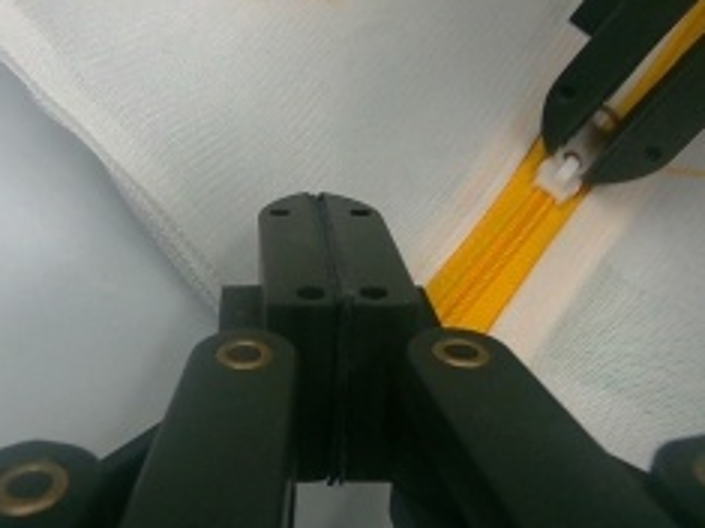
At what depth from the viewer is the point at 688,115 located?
112 mm

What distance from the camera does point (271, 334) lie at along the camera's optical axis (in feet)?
0.233

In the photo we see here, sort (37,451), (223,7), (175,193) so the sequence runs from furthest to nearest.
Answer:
1. (223,7)
2. (175,193)
3. (37,451)

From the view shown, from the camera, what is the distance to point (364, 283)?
0.255 ft

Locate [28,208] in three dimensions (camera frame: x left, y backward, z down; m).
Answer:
(0.055, -0.103, -0.009)

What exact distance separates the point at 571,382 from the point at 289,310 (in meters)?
0.055

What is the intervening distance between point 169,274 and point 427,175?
2.02 inches

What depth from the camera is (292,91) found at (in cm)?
12.6

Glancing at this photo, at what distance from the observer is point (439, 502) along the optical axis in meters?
0.065

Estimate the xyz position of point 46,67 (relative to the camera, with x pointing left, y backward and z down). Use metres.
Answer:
(0.055, -0.112, -0.036)

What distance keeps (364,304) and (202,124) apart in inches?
2.30

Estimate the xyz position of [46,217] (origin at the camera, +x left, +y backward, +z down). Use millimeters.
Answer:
(51, -103, -8)

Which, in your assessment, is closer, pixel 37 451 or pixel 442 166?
pixel 37 451

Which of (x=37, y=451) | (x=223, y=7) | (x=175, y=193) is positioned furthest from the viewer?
(x=223, y=7)

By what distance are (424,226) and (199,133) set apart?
0.043 m

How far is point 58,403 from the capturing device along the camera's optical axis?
0.090 m

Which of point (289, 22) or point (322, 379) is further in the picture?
point (289, 22)

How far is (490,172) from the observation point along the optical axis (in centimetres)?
12.3

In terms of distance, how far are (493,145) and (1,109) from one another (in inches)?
3.59

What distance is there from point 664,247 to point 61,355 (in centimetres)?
10.1

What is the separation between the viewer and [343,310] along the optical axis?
74mm

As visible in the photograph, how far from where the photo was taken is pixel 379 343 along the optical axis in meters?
0.076
